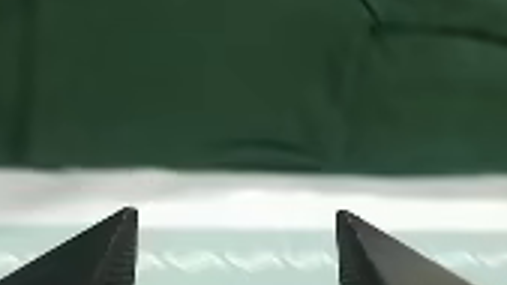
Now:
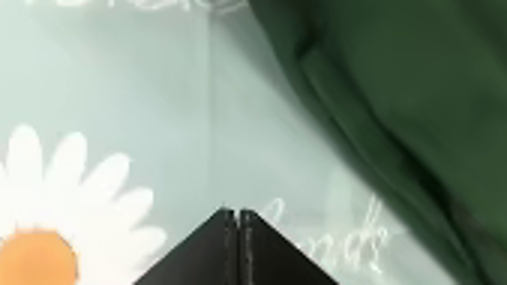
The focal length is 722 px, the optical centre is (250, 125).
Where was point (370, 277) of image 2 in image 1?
out of view
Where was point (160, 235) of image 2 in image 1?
out of view
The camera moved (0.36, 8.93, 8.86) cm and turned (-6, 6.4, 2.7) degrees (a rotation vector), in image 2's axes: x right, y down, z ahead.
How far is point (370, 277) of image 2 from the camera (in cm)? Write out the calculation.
Match in image 1: out of view, so can't triangulate
Depth by eye ≈ 38.2 cm
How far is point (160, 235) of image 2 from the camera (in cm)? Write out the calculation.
Match in image 1: out of view, so can't triangulate
Depth by eye ≈ 32.2 cm
